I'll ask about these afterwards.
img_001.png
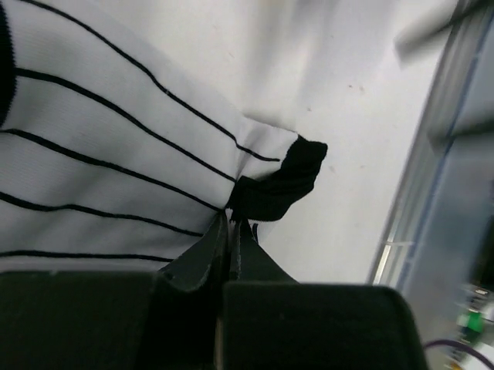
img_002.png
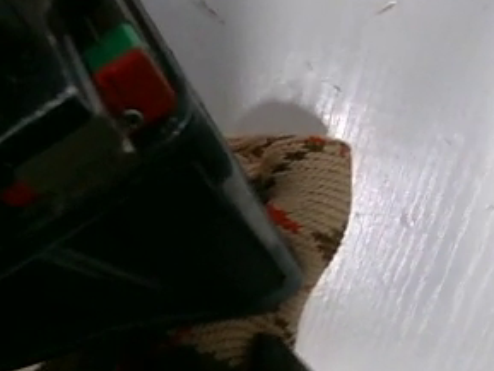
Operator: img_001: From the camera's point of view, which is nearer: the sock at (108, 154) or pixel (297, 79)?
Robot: the sock at (108, 154)
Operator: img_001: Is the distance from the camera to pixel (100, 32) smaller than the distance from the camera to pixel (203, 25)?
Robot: yes
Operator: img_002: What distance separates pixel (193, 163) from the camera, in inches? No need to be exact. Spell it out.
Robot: three inches
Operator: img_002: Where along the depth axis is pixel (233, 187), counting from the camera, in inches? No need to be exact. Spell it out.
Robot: three inches
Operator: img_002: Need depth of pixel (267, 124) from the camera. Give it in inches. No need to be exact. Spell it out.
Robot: six inches
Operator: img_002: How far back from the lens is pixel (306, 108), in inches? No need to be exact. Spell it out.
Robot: six inches
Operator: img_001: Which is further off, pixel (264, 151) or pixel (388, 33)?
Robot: pixel (388, 33)
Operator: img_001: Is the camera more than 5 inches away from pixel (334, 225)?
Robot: yes
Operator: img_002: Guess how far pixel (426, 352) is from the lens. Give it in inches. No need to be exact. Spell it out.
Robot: seven inches
